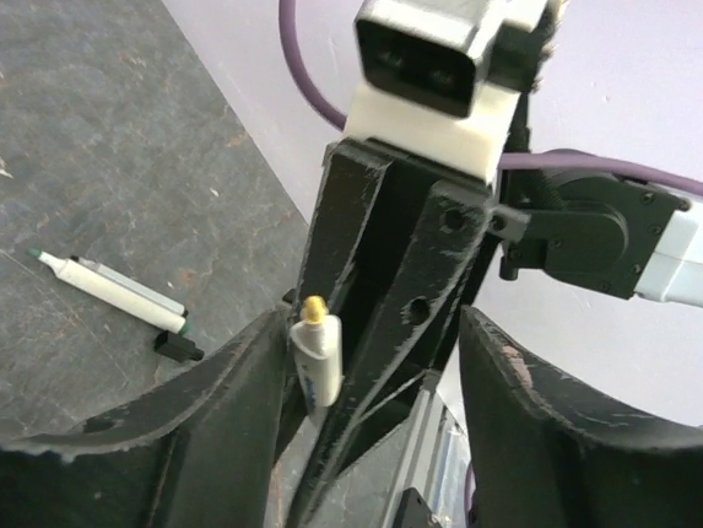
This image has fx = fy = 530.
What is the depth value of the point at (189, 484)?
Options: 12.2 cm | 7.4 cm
7.4 cm
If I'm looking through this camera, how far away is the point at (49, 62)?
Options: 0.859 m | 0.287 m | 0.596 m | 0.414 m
0.414 m
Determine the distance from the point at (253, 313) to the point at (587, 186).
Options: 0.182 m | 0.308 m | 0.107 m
0.308 m
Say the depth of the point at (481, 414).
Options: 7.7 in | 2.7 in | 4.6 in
4.6 in
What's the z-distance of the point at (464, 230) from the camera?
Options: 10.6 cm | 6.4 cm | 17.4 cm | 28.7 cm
17.4 cm
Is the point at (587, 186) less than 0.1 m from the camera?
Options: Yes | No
No
